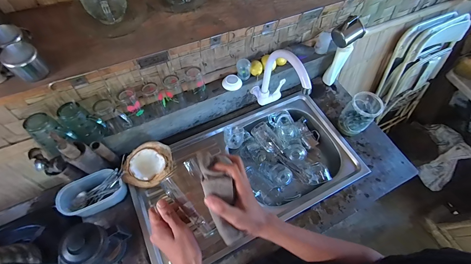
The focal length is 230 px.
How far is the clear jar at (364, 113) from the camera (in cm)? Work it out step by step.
Edges: (340, 131), (377, 95)
True span ≈ 18.6 cm
Apparent span = √((377 − 340)² + (131 − 95)²) = 52 px
Distance from the camera = focal length × true span ÷ apparent span = 230 × 18.6 ÷ 52 = 82.3 cm
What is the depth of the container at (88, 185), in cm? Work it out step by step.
Edges: (56, 209), (122, 181)
True span ≈ 21.7 cm
Apparent span = √((122 − 56)² + (209 − 181)²) = 72 px
Distance from the camera = focal length × true span ÷ apparent span = 230 × 21.7 ÷ 72 = 69.3 cm
